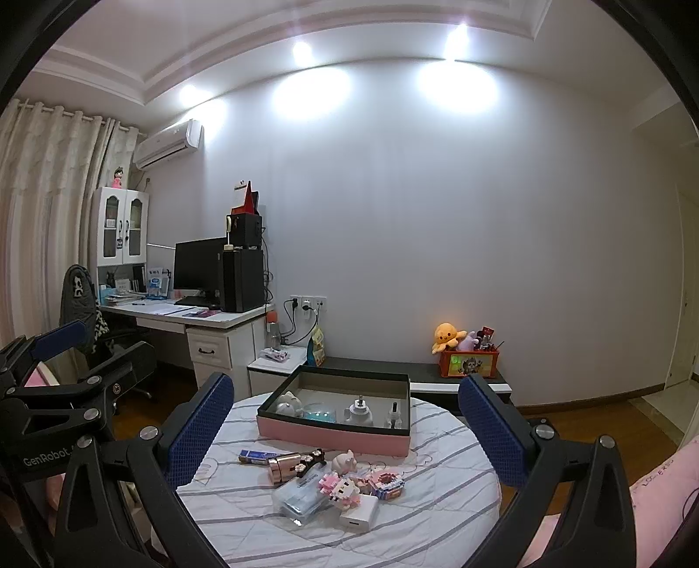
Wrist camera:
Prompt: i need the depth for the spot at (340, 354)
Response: Close to 1.678m.

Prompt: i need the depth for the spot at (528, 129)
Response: Close to 1.214m.

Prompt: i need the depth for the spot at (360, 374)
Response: Close to 0.625m.

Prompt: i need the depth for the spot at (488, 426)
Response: Close to 0.079m.

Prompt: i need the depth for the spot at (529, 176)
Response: Close to 1.273m.

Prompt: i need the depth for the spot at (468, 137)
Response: Close to 1.334m.

